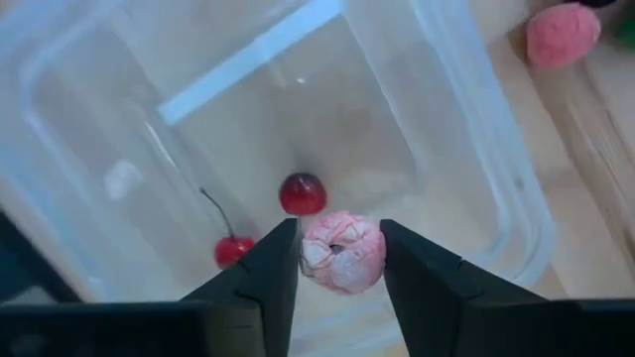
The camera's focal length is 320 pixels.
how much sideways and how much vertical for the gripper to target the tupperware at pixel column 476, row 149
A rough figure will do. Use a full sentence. The in-plane displacement between the gripper axis and the tupperware at pixel column 476, row 149 amounts to 75 mm right and 11 mm up.
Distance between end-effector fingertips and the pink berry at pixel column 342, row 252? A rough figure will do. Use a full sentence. From the end effector fingertips to the pink berry at pixel column 342, row 252 it is 17 mm.
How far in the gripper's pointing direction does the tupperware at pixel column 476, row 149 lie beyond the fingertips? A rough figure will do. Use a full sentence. The gripper's remaining advance to be level with the tupperware at pixel column 476, row 149 is 71 mm.
